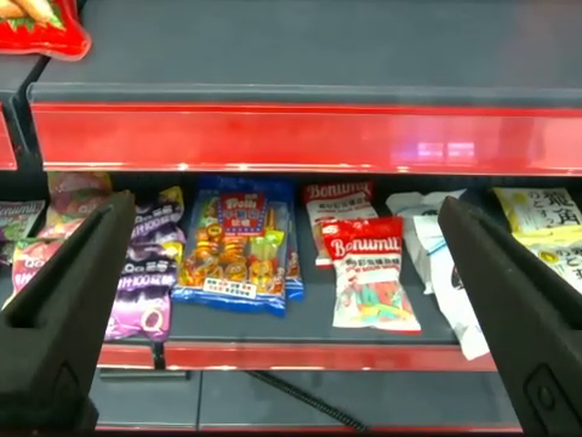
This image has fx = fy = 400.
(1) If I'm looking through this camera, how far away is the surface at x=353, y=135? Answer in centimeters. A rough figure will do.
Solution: 24 centimeters.
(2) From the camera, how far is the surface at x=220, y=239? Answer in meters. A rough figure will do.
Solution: 0.59 meters.
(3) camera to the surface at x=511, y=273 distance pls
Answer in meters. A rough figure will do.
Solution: 0.09 meters.
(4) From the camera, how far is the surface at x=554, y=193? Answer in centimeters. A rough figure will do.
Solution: 70 centimeters.
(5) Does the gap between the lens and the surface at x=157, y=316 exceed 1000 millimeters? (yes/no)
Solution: No.
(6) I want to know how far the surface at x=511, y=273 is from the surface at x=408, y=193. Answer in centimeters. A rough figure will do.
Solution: 61 centimeters.
